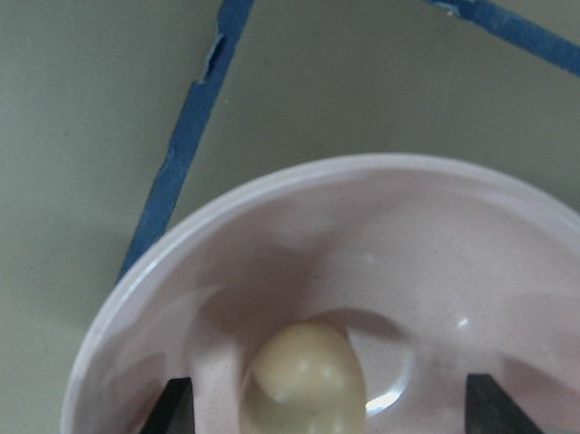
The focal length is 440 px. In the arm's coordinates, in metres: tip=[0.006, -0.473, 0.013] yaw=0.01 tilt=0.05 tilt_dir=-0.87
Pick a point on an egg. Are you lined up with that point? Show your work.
Egg: at (302, 409)
Spot straight below the gripper: (325, 387)
Offset right in the picture: about -0.009 m
Offset up in the picture: about -0.003 m
Picture right, in the arm's axes = (cos(yaw), sin(yaw)) = (cos(0.01), sin(0.01)) = (1.000, 0.010)
Picture up, in the arm's axes = (-sin(yaw), cos(yaw)) = (-0.010, 1.000)
Move = offset right * picture right + offset up * picture up = -0.009 * (1.000, 0.010) + (-0.003) * (-0.010, 1.000) = (-0.009, -0.003) m
New position = tip + move = (0.006, -0.473) + (-0.009, -0.003) = (-0.003, -0.476) m
Length of the move = sqrt((-0.009)^2 + (-0.003)^2) = 0.009 m
Lined up (within 0.02 m)? 0.009 < 0.02, so yes
